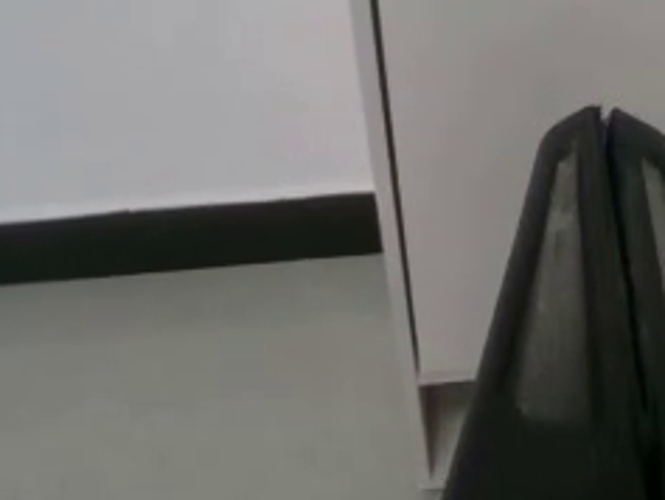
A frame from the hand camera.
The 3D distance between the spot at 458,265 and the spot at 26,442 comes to 18.5 in.
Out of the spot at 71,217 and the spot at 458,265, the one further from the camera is the spot at 71,217.
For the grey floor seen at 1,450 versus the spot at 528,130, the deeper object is the grey floor seen at 1,450.
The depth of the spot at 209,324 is 35.2 in.
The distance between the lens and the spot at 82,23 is 30.5 in.
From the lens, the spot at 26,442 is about 33.3 in away.
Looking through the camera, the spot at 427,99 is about 17.9 in away.
